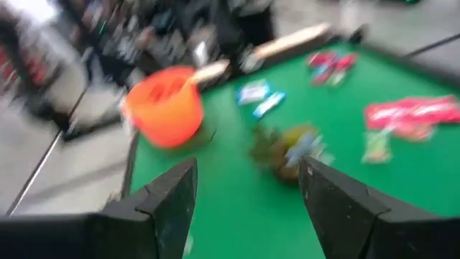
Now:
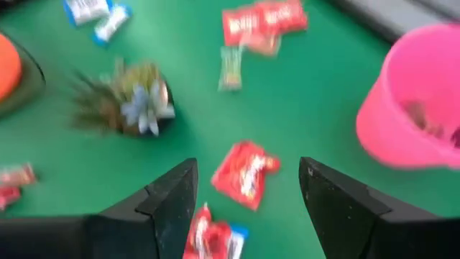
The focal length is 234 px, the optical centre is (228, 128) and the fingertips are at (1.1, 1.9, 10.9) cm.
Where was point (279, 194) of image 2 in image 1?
out of view
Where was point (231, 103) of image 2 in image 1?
[375, 175]
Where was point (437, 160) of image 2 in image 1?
out of view
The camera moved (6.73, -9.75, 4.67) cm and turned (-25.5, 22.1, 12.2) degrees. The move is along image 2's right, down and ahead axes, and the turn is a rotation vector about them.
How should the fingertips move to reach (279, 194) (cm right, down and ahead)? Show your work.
Match in image 1: out of view, so can't triangulate
Depth ≈ 31.2 cm
Right of the camera = (x - centre x) · depth / focal length = (279 - 228) · 31.2 / 234 = 6.8 cm
Down from the camera = (y - centre y) · depth / focal length = (194 - 128) · 31.2 / 234 = 8.8 cm
Offset = (right, down, depth) - fingertips = (6.8, 8.8, 31.2) - (1.1, 1.9, 10.9) = (5.7, 6.9, 20.3) cm
Would closing now pinch that exact spot? no
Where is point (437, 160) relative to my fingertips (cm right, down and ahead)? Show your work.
Match in image 1: out of view, so can't triangulate
Depth ≈ 23.2 cm
Right of the camera ≈ 21.0 cm
Down from the camera ≈ 3.2 cm
Offset = (right, down, depth) - fingertips = (21.0, 3.2, 23.2) - (1.1, 1.9, 10.9) = (19.9, 1.3, 12.3) cm
Would closing now pinch that exact spot? no
